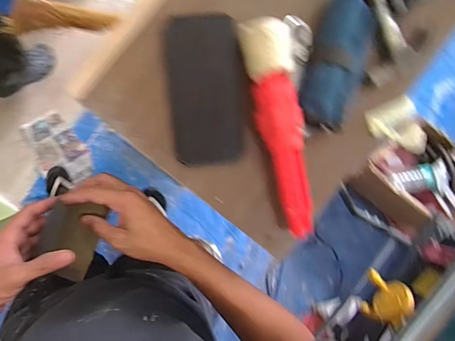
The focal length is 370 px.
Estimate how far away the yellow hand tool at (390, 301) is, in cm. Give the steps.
Edges: (368, 279), (414, 301)
Real span across the view ≈ 13.1 cm
Span in the image = √((414 - 368)² + (301 - 279)²) = 51 px
Distance from the camera = focal length × real span / span in the image = 370 × 13.1 / 51 = 95.0 cm
